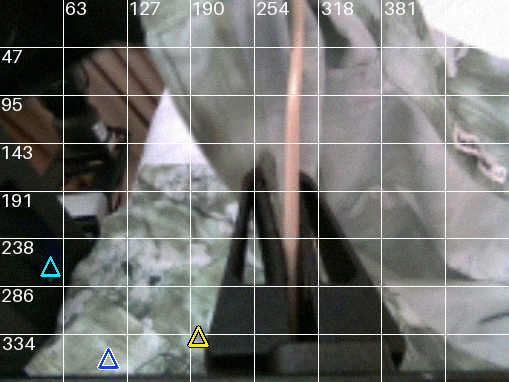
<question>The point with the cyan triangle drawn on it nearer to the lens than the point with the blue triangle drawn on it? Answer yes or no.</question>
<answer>no</answer>
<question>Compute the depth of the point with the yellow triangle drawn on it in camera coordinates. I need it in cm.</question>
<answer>Looks like 32.8 centimeters.</answer>
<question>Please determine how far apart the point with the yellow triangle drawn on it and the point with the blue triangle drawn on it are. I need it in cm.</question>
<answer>Close to 9.6 centimeters.</answer>
